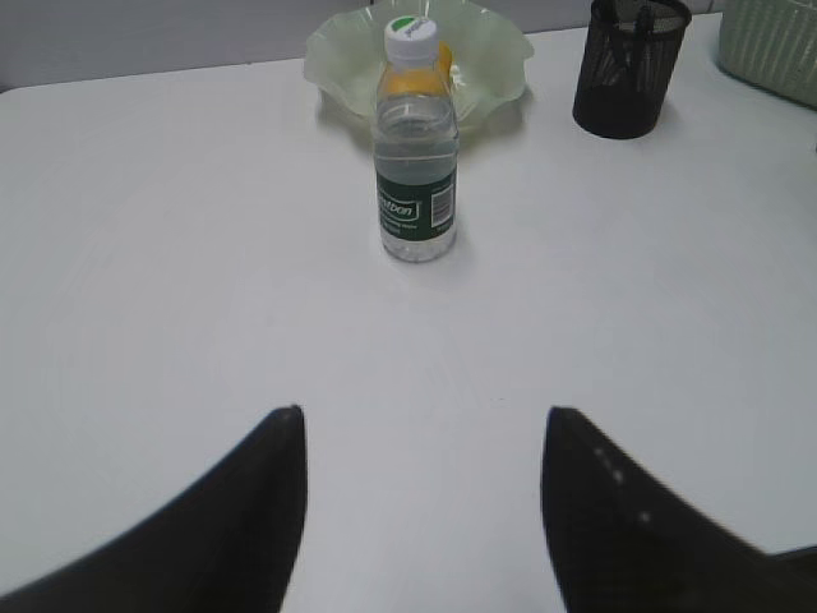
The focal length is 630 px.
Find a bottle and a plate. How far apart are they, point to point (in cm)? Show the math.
Bottle: at (415, 192), depth ≈ 42.3 cm
Plate: at (498, 58), depth ≈ 61.1 cm
Gap across the image ≈ 17.7 cm
Depth gap = 61.1 - 42.3 = 18.8 cm
Straight-line distance = sqrt(gap across the image^2 + depth gap^2) = sqrt(17.7^2 + 18.8^2) = 25.8 cm
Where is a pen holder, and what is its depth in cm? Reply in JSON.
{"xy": [626, 77], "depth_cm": 53.8}
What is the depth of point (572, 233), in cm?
49.7
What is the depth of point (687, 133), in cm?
58.3
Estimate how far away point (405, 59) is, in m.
0.371
